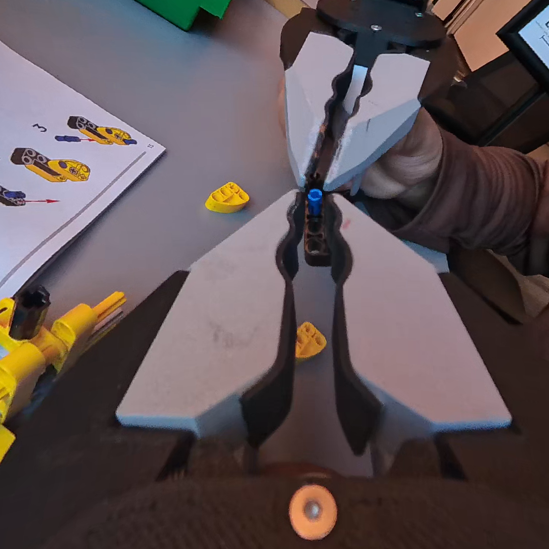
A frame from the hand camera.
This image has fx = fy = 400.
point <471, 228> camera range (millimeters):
333
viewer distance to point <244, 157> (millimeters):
265
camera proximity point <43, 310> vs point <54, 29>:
point <43, 310>
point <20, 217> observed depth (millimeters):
164
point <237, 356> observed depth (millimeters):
78
